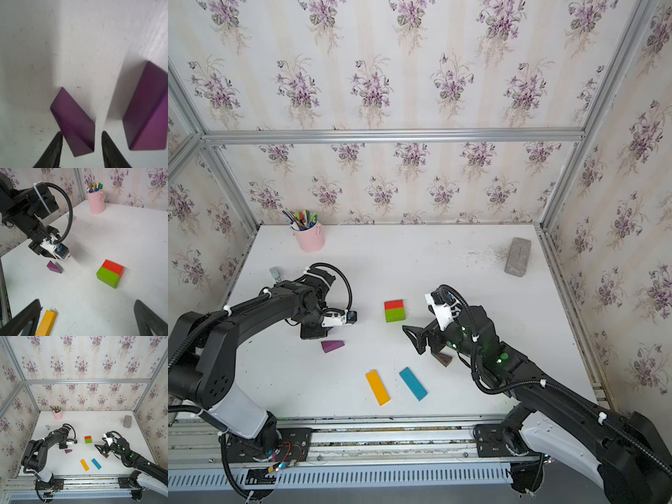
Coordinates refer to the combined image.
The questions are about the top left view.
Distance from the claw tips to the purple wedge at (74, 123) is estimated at 2.1cm.
